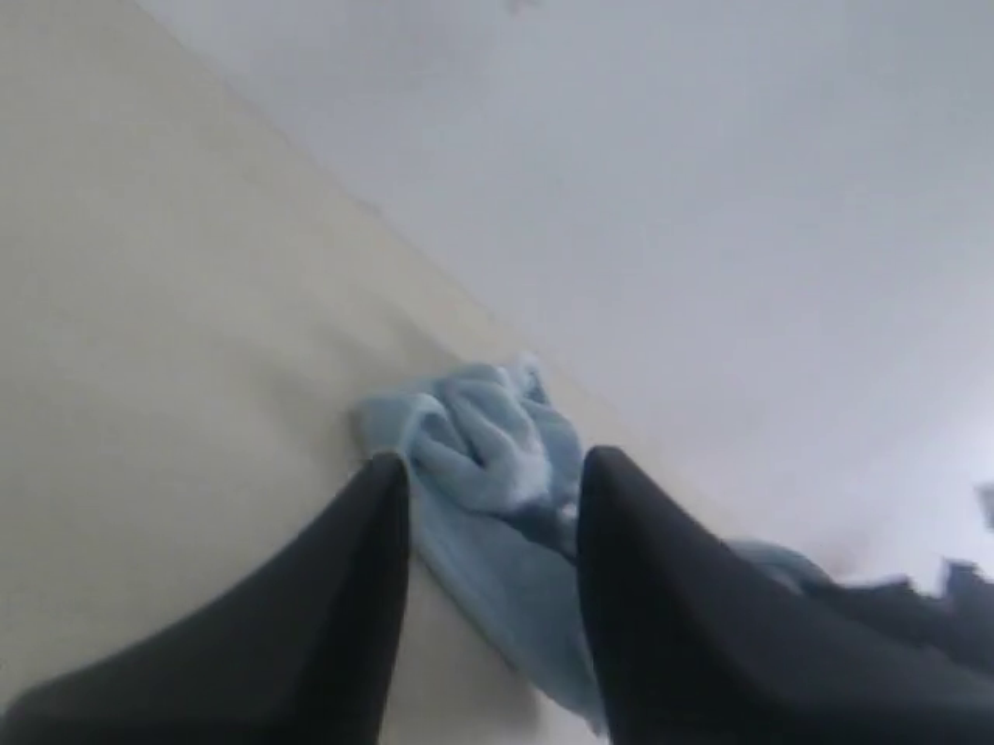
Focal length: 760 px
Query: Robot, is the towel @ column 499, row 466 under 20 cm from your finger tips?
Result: no
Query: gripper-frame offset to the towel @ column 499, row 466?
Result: right: 0.2 cm, then down: 20.2 cm, then forward: 37.2 cm
